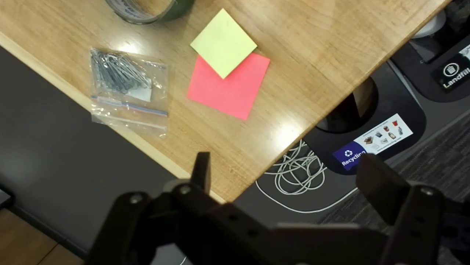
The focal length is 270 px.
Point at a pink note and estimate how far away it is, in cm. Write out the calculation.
Location: (227, 94)
Edge pixels: (195, 65), (258, 90)
Apparent size = √((258 - 195)² + (90 - 65)²) = 68 px
Physical size ≈ 7.6 cm
Distance = focal length · physical size / apparent size = 270 · 7.6 / 68 = 30.2 cm
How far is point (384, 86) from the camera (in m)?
0.71
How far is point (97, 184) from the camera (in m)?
1.81
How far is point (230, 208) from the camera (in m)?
0.09
